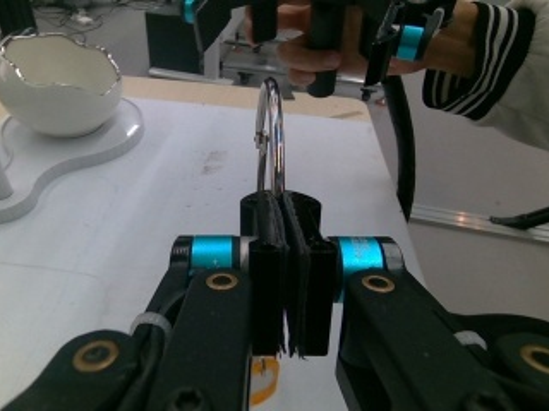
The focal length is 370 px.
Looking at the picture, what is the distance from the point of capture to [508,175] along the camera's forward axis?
5.723ft

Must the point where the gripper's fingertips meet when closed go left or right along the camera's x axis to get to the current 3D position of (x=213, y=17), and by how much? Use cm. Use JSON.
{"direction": "left", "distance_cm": 3.5}

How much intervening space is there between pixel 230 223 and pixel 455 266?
116.9 centimetres

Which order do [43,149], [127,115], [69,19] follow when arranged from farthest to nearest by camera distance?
[69,19] → [127,115] → [43,149]

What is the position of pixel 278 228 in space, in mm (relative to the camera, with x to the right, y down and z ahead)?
(1, 6, 93)

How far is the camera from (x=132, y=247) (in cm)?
32.8

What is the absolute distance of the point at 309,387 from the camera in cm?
25.7

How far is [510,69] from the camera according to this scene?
34.5 centimetres

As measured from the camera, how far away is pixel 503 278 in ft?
4.263

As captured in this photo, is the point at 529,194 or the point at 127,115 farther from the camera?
the point at 529,194

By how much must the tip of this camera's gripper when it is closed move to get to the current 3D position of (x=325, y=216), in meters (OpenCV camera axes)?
(0.052, 0.004, 0.279)

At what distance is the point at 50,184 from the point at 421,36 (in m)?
0.366

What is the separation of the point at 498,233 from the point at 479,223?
71 millimetres

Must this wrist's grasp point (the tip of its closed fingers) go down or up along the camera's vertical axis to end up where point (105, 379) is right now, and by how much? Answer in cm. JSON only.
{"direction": "down", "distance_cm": 1.7}

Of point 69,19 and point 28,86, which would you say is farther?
point 69,19

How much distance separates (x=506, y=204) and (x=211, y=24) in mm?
1673

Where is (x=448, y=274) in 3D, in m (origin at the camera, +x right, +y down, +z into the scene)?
(0.572, 0.230, 1.285)

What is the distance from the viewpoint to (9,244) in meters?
0.312

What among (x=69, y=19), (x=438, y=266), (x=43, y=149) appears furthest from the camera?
(x=69, y=19)

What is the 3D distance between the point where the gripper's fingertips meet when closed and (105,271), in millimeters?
243

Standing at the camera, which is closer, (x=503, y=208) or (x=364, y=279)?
(x=364, y=279)

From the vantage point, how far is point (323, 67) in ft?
0.987

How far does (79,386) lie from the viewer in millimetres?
48

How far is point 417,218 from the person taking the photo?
1462 mm

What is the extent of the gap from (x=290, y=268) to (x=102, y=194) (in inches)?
13.58

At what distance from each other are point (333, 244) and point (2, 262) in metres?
0.327

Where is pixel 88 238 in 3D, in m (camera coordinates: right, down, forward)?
(-0.172, 0.031, 0.329)
